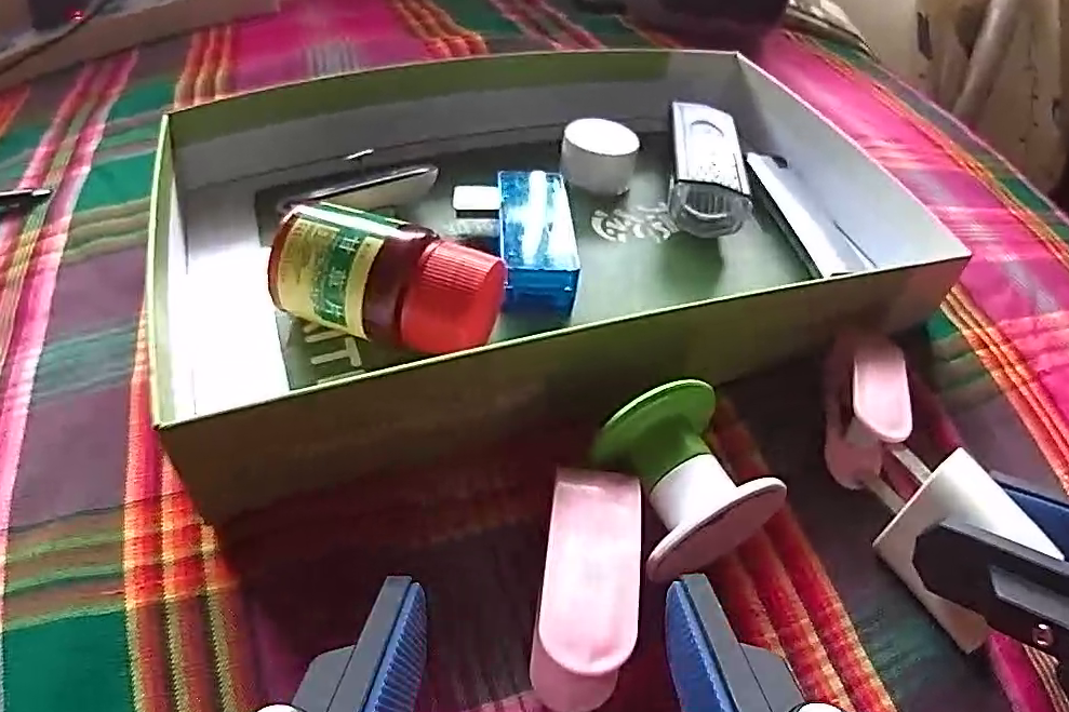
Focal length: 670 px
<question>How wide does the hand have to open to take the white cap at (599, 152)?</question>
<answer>About 2.6 cm</answer>
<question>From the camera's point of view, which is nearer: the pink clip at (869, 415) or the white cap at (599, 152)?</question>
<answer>The pink clip</answer>
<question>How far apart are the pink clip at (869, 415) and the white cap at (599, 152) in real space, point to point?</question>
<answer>About 12.5 cm</answer>
